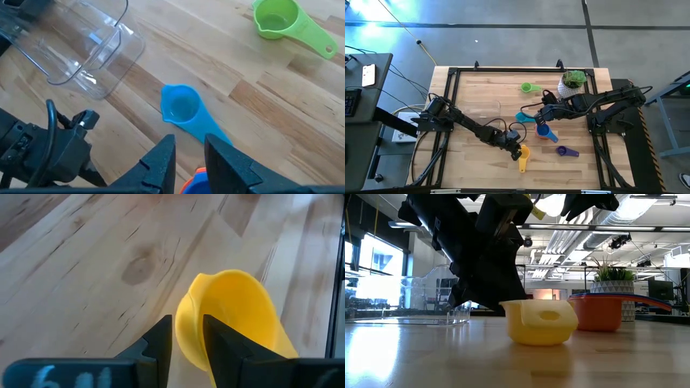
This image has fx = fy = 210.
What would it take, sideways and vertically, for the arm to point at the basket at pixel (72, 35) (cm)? Left by 22.5cm and up by 3.7cm.
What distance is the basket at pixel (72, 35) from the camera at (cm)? About 45.7cm.
